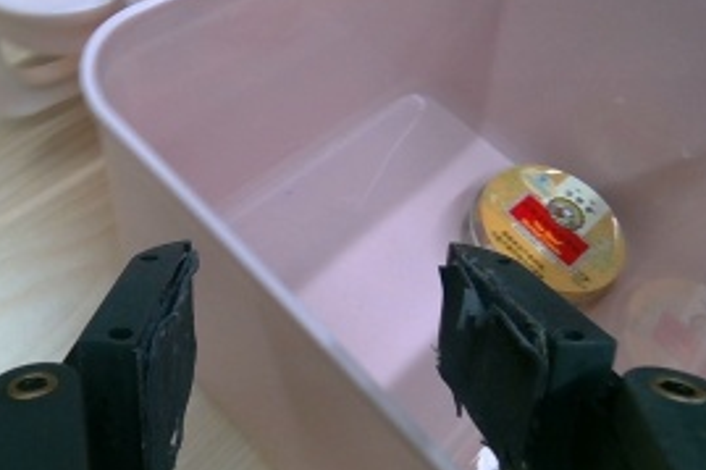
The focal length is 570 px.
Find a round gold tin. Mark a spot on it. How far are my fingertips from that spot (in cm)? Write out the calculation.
Where the fingertips would meet: at (321, 297), depth ≈ 11.4 cm
Round gold tin: at (541, 216), depth ≈ 26.2 cm
Ahead = object depth − fingertip depth = 26.2 − 11.4 = 14.8 cm
Right of the fingertips ≈ 11.5 cm
Down from the fingertips ≈ -2.8 cm
Total distance = √(ahead² + right² + down²) = √(14.8² + 11.5² + (-2.8)²) = 19.0 cm
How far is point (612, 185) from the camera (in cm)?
27.4
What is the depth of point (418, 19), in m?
0.266
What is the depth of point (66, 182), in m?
0.265
